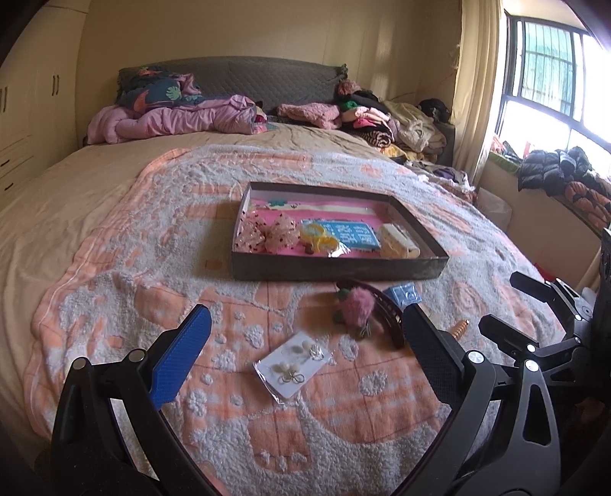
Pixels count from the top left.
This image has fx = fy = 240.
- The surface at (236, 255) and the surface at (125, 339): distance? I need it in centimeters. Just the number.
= 15.4
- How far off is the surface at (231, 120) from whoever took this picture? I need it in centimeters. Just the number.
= 110.7
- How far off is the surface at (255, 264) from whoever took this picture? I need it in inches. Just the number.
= 10.0
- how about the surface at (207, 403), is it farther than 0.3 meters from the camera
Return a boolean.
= false
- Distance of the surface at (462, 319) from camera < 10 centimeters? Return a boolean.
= false
